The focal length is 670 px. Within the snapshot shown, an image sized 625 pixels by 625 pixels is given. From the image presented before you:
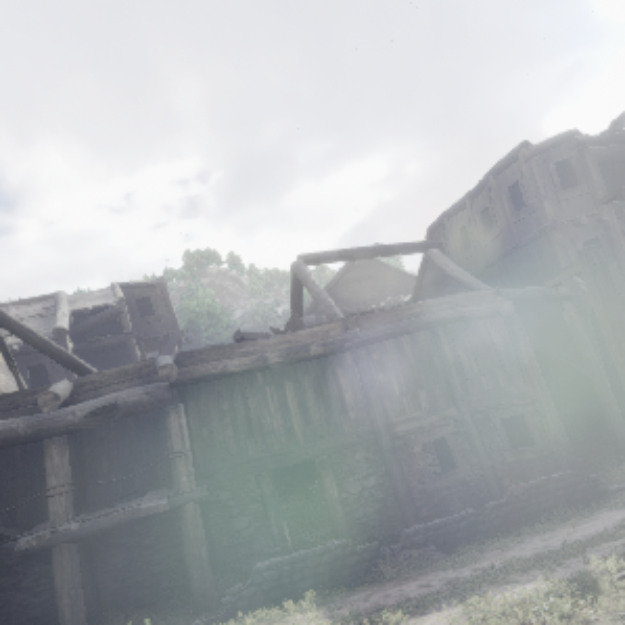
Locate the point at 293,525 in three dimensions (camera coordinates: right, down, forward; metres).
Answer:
(-0.39, 6.30, 20.38)

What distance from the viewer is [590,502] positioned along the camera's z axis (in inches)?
580

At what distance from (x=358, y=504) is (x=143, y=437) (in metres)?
5.44

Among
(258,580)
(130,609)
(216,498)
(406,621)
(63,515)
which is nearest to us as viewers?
(406,621)

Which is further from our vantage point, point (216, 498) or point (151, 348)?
point (151, 348)

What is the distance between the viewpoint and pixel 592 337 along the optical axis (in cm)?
1964

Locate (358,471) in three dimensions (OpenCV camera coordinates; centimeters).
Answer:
(130, 406, 1727)

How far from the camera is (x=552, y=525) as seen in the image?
12.7 m

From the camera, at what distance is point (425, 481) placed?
17.4 meters

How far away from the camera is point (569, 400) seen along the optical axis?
24917 mm

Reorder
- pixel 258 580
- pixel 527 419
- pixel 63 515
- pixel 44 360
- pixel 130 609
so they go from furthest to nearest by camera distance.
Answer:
pixel 44 360 → pixel 527 419 → pixel 130 609 → pixel 63 515 → pixel 258 580

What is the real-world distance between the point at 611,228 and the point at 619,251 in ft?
2.69

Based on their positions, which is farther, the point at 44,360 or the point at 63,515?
the point at 44,360

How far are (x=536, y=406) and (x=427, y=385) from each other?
10.8 ft

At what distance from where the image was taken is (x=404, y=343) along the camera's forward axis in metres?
18.3

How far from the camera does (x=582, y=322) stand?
19.8 meters

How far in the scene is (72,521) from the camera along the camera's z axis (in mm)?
14135

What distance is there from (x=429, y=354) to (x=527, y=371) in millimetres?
2992

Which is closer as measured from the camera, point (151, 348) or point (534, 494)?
point (534, 494)

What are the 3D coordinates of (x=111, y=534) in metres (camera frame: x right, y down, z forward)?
(-4.34, 4.99, 16.28)

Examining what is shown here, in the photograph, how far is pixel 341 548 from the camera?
1339 cm

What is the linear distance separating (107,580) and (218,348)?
5.69m

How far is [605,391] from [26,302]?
89.5 feet
